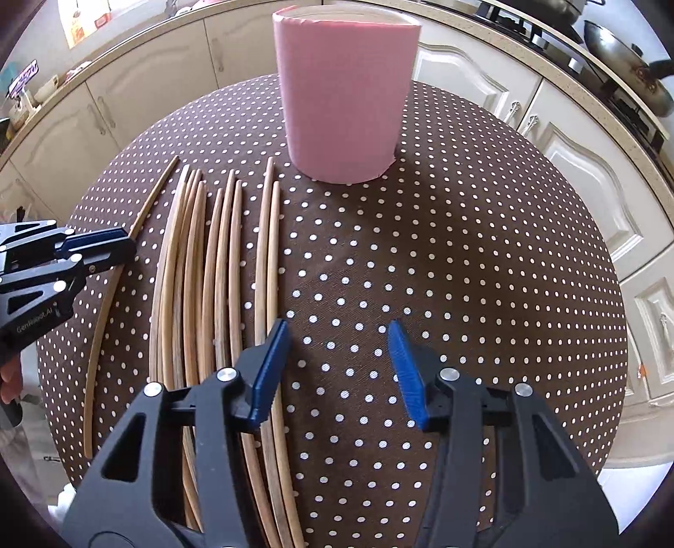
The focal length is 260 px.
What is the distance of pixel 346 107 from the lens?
0.126 metres

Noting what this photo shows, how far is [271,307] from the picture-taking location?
0.130 metres

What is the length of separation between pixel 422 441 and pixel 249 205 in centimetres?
17.4

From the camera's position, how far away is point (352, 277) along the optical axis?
0.143 meters

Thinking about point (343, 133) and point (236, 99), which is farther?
point (236, 99)

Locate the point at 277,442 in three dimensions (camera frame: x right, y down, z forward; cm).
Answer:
(-2.9, 8.7, 10.0)

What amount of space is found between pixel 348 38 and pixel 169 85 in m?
0.866

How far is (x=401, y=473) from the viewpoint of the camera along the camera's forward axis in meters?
0.096

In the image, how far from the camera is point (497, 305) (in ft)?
0.448

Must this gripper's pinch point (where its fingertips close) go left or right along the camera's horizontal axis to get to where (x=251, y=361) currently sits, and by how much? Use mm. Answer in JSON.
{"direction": "left", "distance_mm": 32}

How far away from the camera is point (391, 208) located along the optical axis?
16.4cm

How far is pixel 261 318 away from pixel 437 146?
188 mm

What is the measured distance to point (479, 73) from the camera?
40.5 cm

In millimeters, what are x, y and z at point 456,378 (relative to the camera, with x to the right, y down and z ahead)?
(39, 39, 74)

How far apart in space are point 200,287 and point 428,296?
0.430 feet

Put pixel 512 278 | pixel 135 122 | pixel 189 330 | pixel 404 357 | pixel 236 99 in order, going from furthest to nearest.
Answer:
pixel 135 122
pixel 236 99
pixel 512 278
pixel 189 330
pixel 404 357

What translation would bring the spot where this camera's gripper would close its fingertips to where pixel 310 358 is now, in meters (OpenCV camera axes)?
(-0.015, 0.012, -0.005)

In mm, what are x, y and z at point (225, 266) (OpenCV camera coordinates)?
(-66, 3, 142)

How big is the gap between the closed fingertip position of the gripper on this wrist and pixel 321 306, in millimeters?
17

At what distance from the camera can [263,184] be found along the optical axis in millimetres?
167

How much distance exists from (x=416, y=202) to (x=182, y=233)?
15.7cm

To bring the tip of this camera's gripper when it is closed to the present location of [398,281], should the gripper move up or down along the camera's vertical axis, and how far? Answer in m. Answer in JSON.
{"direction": "up", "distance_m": 0.025}

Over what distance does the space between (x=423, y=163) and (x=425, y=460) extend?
0.651ft

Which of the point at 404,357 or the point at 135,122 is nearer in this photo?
the point at 404,357

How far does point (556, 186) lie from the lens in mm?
178

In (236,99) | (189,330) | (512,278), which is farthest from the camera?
(236,99)

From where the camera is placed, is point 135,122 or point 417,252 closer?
point 417,252
